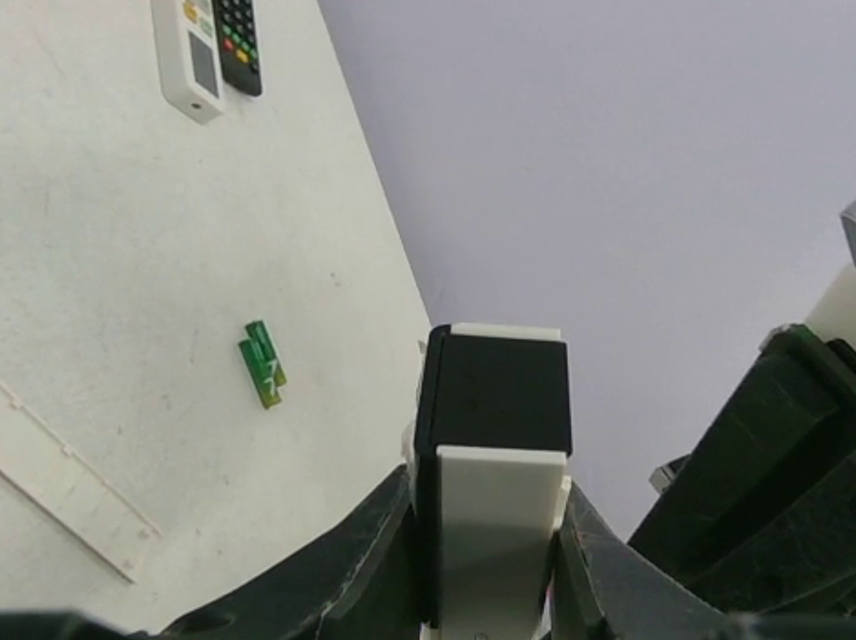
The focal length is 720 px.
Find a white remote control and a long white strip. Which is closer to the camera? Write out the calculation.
White remote control: pixel (490, 544), depth ≈ 11.6 cm
Long white strip: pixel (33, 451), depth ≈ 28.3 cm
Depths: 11.6 < 28.3
Closer to the camera: white remote control
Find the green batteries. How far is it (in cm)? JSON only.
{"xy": [261, 361], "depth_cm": 43.6}
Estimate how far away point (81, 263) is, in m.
0.33
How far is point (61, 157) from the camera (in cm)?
33.7
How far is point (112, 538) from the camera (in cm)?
30.6
